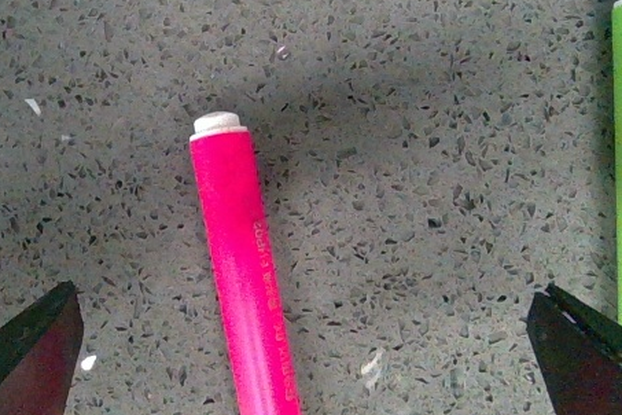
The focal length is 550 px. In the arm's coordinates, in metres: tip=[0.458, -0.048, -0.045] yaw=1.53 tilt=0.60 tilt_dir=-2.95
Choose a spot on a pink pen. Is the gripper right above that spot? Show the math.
Pink pen: pixel (220, 144)
Spot straight below the gripper: (304, 274)
Offset right in the image ≈ -0.020 m
Offset up in the image ≈ 0.032 m
Image right, in the arm's axes = (cos(yaw), sin(yaw)) = (cos(1.53), sin(1.53)) = (0.041, 0.999)
Image up, in the arm's axes = (-sin(yaw), cos(yaw)) = (-0.999, 0.041)
Move = offset right × image right + offset up × image up = -0.020 × (0.041, 0.999) + 0.032 × (-0.999, 0.041) = (-0.033, -0.019) m
Goal = tip + move = (0.458, -0.048) + (-0.033, -0.019) = (0.425, -0.067) m
Distance to move = √((-0.033)² + (-0.019)²) = 0.038 m
Lined up (within 0.02 m)? 0.038 ≥ 0.02, so no
